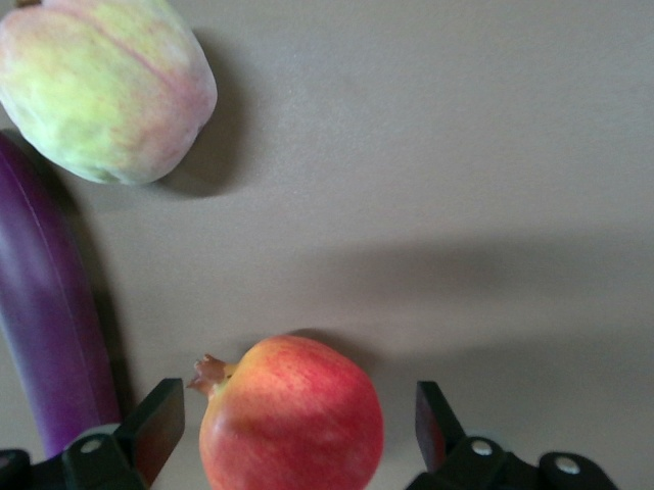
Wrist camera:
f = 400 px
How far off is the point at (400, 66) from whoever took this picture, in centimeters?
18.6 centimeters.

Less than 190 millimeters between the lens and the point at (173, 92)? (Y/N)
Y.

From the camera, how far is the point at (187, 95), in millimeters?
151 millimeters.

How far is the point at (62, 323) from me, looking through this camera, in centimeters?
19.2 centimeters.

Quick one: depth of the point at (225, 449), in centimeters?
14.5 centimeters.

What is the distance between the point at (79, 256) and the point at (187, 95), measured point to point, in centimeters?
11.3 centimeters.

